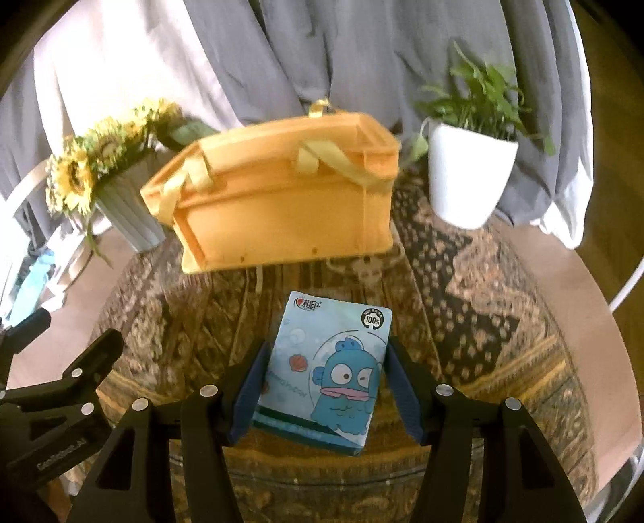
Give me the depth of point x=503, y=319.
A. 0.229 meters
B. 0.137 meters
A. 0.229 meters
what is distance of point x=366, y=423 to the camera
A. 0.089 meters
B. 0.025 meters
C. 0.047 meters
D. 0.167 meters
A. 0.089 meters
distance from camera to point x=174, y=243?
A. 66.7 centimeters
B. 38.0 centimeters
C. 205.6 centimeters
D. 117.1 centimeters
B. 38.0 centimeters
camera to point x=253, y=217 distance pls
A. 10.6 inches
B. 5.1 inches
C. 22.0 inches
A. 10.6 inches
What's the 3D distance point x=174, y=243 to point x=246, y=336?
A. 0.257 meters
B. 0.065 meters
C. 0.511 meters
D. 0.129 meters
A. 0.257 meters
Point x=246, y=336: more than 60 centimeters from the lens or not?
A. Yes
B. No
B. No
